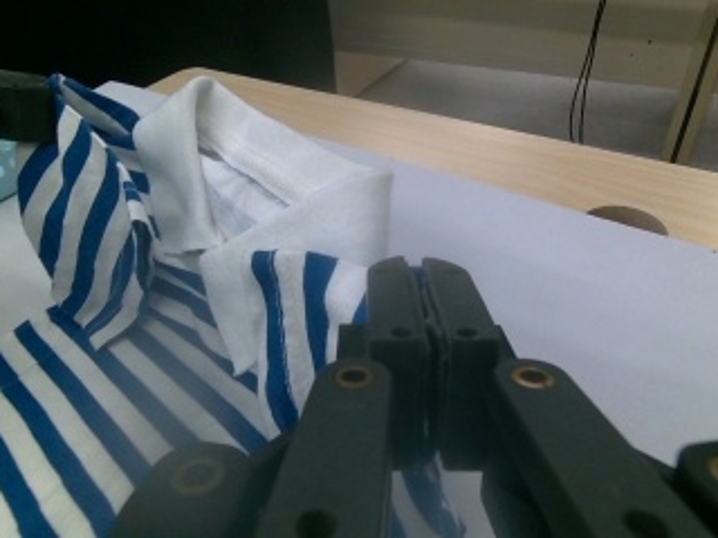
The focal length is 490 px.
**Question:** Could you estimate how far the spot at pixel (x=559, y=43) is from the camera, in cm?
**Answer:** 120.7

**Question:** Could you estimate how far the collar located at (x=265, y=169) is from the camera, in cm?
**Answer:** 18.3

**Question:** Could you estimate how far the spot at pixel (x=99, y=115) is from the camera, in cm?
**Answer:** 21.2

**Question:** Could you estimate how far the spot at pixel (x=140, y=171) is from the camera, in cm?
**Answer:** 21.1

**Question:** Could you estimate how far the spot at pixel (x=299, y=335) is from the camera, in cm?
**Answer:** 14.4

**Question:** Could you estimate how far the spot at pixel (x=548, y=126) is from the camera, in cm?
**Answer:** 143.2

